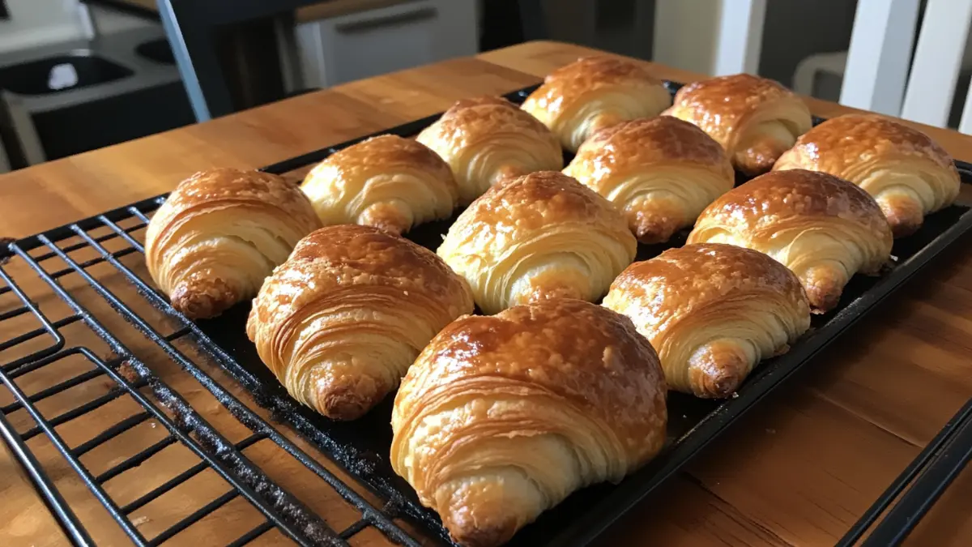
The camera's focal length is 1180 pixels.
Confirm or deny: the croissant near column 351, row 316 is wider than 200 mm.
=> No.
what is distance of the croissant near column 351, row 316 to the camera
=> It's 49 cm away.
